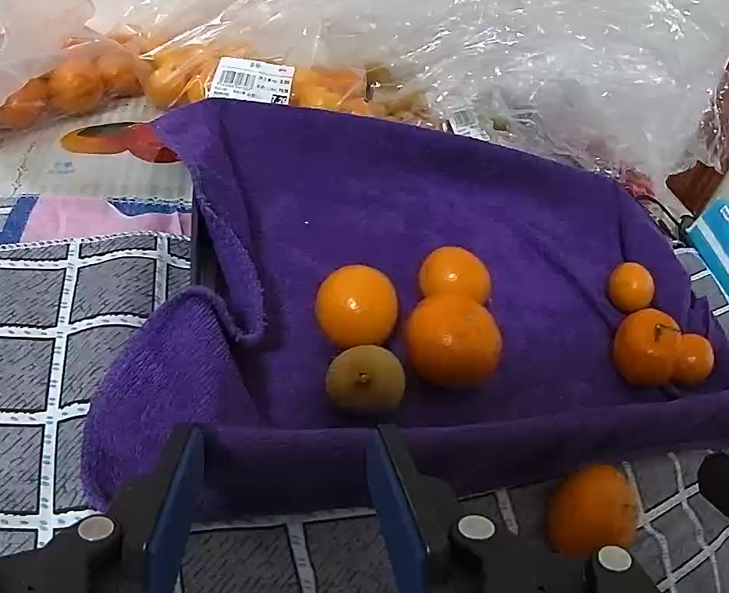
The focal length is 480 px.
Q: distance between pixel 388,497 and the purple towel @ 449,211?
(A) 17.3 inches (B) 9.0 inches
B
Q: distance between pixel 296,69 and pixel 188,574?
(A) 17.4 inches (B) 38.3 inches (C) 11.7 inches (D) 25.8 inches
C
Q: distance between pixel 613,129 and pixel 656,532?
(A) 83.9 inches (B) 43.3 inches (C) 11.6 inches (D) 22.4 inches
C
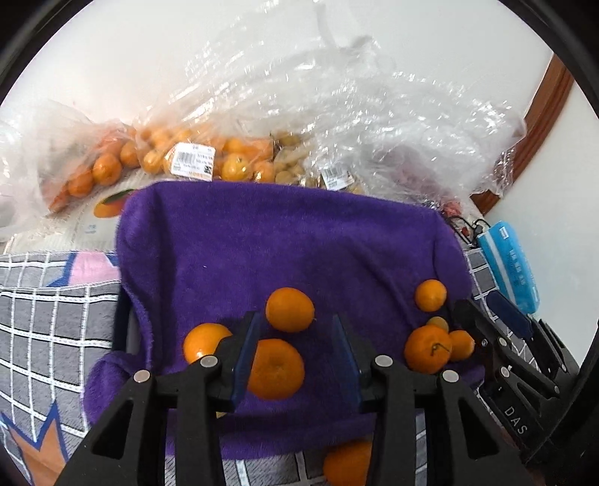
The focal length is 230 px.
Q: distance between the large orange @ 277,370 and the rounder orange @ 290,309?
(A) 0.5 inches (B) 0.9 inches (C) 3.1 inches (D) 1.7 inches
D
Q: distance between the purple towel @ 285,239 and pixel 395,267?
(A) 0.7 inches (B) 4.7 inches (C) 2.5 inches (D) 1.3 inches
B
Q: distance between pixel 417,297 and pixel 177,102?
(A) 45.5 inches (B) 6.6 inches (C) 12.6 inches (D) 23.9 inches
C
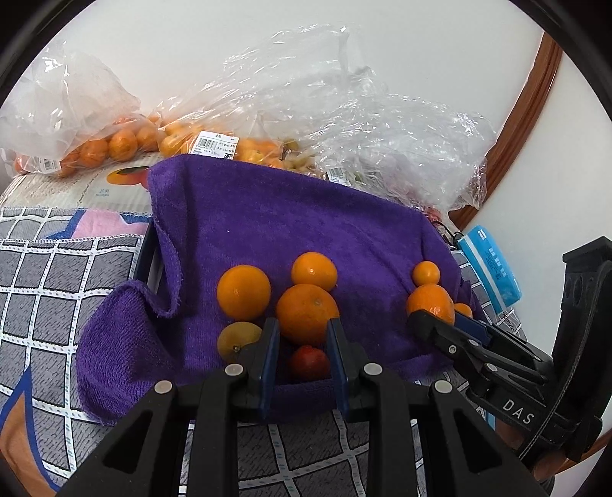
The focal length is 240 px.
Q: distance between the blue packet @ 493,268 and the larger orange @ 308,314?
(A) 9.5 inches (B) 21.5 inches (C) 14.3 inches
C
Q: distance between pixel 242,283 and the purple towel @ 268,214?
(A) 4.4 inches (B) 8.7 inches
A
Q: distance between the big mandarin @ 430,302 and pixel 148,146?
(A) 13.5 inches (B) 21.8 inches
A
